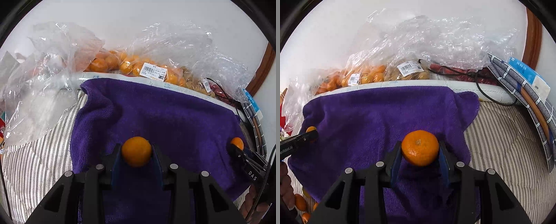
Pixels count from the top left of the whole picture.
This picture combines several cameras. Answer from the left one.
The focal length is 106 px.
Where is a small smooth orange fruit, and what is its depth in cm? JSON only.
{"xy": [136, 151], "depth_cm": 10.4}
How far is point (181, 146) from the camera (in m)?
0.149
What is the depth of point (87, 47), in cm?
14.7
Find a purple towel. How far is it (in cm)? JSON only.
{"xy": [164, 113], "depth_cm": 17.8}
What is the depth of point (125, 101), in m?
0.166
